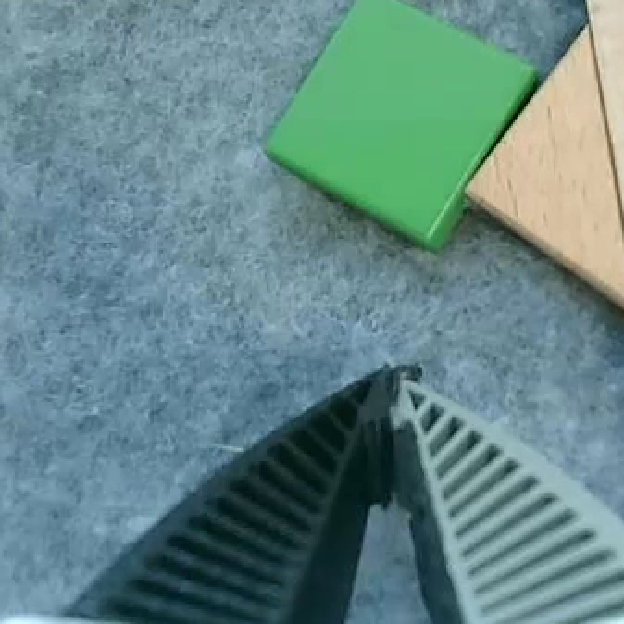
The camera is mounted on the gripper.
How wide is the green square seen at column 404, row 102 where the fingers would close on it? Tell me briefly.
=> Just about 1.4 in.
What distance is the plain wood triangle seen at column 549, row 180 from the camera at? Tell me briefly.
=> It's roughly 5.4 in from the lens.
